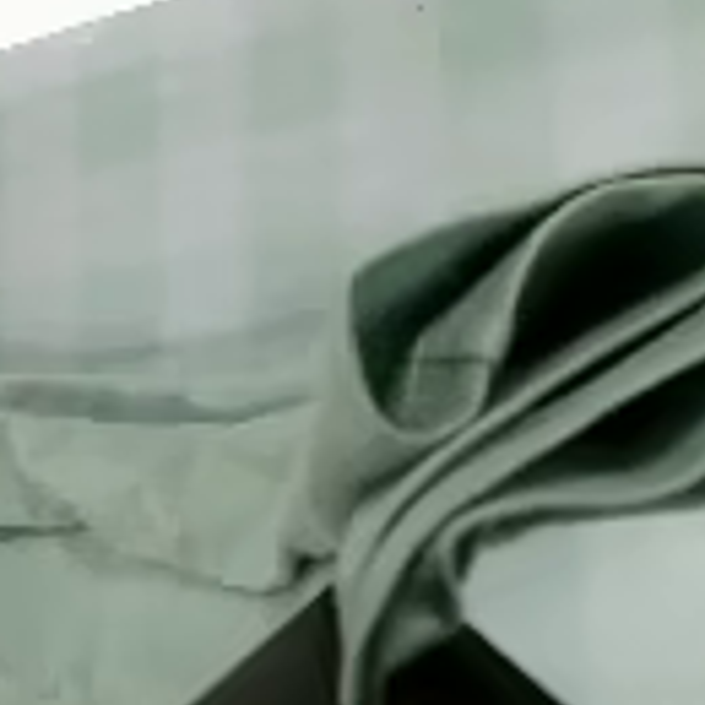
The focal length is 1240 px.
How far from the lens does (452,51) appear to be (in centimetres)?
42.7

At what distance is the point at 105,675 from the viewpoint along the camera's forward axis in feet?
1.445

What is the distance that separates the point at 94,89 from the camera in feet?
1.632

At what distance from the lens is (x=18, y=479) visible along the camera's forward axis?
0.454 m

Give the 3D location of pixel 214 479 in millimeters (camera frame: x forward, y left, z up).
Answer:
(419, 47, -43)

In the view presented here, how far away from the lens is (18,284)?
1.647ft

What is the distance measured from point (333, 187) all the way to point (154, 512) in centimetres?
13.0

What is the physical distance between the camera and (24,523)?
455 millimetres

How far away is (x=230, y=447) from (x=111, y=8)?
0.633 feet

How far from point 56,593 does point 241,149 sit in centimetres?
17.6

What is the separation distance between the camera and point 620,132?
1.296ft

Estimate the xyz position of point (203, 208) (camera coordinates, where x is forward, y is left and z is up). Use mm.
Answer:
(466, 56, 54)

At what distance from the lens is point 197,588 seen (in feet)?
1.387

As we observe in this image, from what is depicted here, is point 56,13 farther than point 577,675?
Yes

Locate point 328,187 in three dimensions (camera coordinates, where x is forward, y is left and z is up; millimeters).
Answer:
(442, 9, 59)

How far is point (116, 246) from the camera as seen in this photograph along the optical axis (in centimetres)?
48.2

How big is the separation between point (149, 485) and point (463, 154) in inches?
6.13

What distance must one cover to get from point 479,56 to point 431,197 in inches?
1.98

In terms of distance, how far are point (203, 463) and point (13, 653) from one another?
10.9 centimetres
